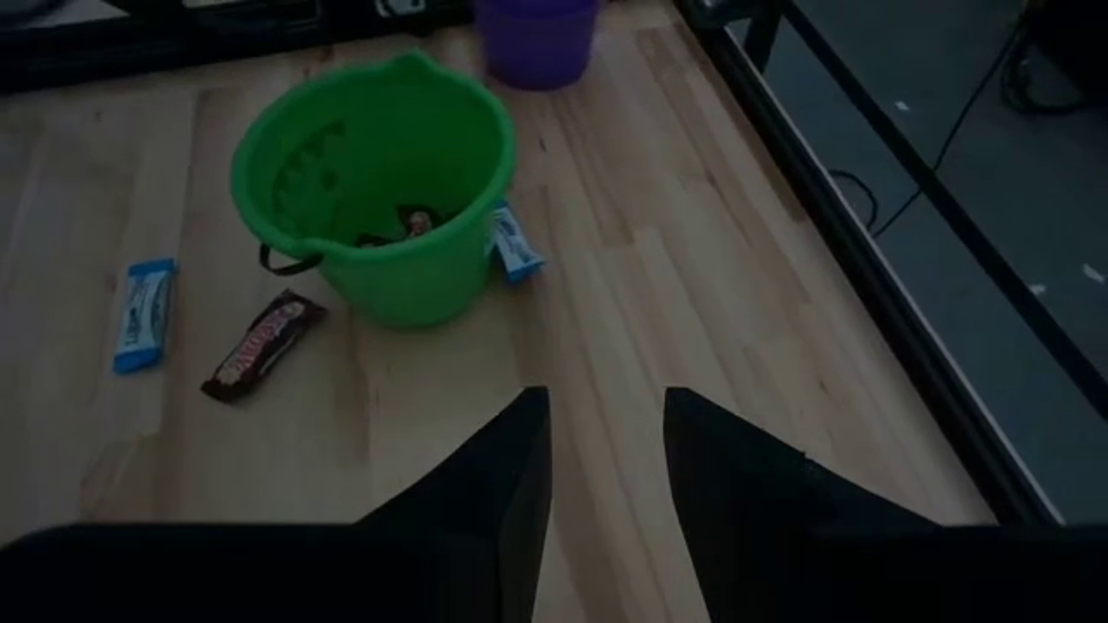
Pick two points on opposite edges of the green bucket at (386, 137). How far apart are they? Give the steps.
True span ≈ 16.2 cm
Edge pixels: (257, 120), (491, 229)
Span in pixels = √((491 − 257)² + (229 − 120)²) = 258 px
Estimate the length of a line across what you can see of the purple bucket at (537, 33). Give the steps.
True span ≈ 10.3 cm
Edge pixels: (483, 44), (591, 44)
Span in pixels = 591 − 483 = 108 px
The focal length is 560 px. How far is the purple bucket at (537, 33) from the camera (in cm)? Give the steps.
Depth = focal length × true span ÷ span in pixels = 560 × 10.3 ÷ 108 = 53.4 cm
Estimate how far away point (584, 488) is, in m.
0.366
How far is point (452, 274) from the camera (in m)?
0.358
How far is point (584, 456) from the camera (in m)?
0.376
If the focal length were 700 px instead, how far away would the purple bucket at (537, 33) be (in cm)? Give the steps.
Depth = focal length × true span ÷ span in pixels = 700 × 10.3 ÷ 108 = 66.8 cm
